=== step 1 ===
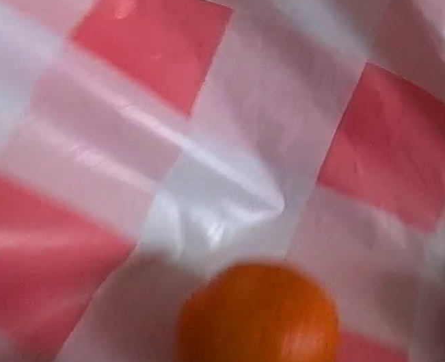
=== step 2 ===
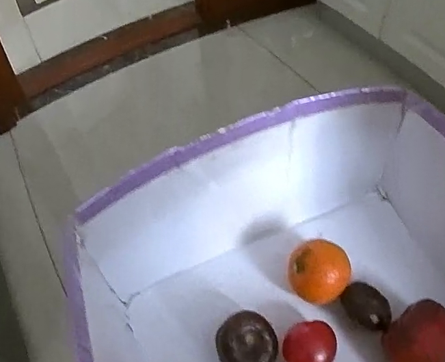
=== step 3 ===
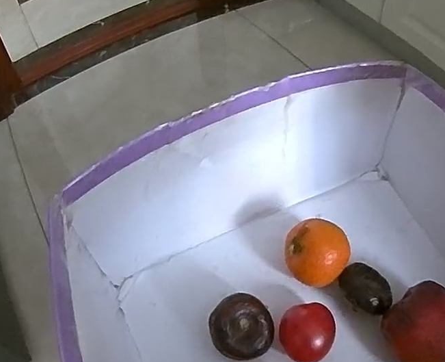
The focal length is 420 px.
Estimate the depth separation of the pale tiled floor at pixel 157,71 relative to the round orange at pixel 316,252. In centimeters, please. 91.3 centimeters
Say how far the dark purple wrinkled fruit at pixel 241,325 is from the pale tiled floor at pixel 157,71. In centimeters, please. 103.2 centimeters
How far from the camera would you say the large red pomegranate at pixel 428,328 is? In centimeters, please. 21.4 centimeters
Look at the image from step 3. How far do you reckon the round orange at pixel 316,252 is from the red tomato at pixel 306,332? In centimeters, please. 5.1 centimeters
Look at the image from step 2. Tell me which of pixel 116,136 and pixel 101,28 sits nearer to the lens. pixel 116,136
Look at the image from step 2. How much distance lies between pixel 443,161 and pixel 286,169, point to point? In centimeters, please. 11.0 centimeters
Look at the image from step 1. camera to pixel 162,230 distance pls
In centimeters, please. 15.2 centimeters
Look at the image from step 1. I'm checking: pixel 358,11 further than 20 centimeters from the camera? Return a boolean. false
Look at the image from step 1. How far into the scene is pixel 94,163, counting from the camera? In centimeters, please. 13.8 centimeters
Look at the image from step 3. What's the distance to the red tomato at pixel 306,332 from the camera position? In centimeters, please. 23.9 centimeters
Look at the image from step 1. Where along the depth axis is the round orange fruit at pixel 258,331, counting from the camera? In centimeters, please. 10.0 centimeters
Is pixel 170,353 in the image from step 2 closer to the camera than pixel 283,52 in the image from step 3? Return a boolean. true
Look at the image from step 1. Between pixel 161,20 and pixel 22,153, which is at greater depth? pixel 161,20
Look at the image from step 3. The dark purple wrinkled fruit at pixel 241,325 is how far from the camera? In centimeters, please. 24.3 centimeters
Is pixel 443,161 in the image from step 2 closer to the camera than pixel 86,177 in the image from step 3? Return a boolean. false
